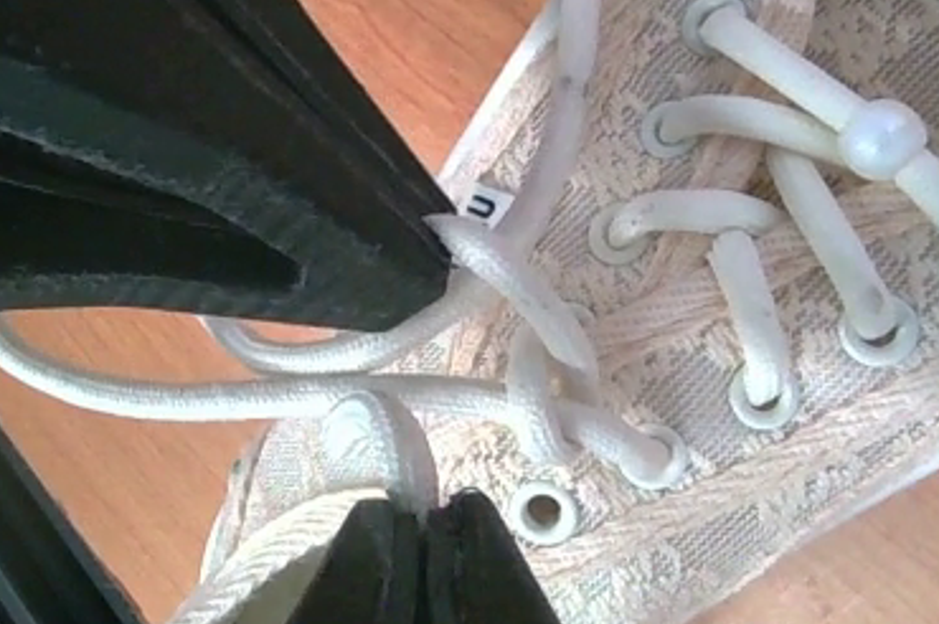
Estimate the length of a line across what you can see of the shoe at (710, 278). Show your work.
Physical size ≈ 8.1 cm
Edge pixels: (538, 25), (865, 506)
Size in the image = √((865 − 538)² + (506 − 25)²) = 582 px
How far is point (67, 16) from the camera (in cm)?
7.7
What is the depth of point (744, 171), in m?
0.130
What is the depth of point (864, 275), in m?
0.119
